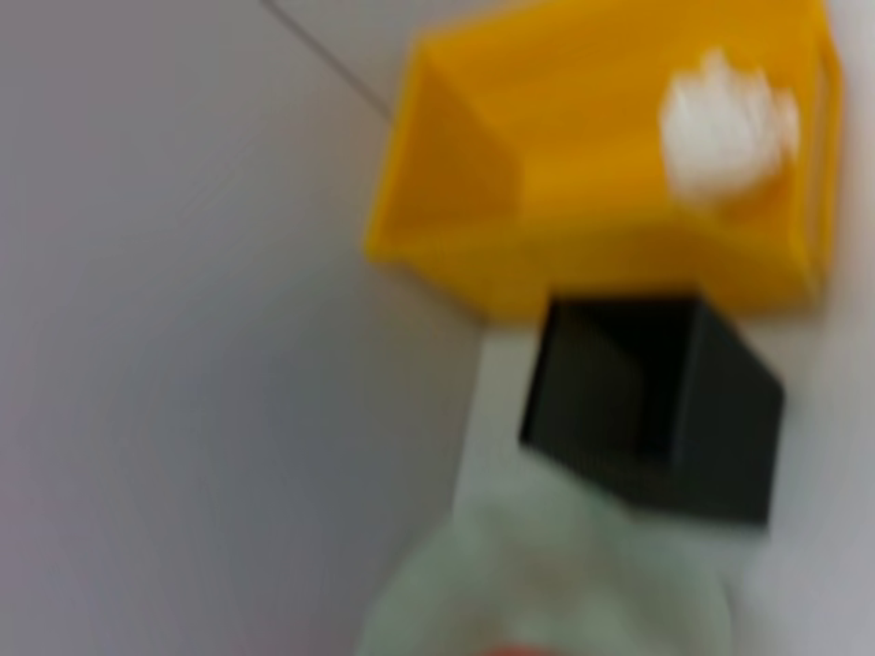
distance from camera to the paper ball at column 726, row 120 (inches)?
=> ~16.9 in.
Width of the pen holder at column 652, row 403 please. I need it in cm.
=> ~12.4 cm.
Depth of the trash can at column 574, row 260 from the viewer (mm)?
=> ~411 mm.
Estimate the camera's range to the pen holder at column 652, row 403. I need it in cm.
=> ~44.5 cm.
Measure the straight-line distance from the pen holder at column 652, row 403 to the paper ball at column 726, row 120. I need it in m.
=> ~0.151 m.
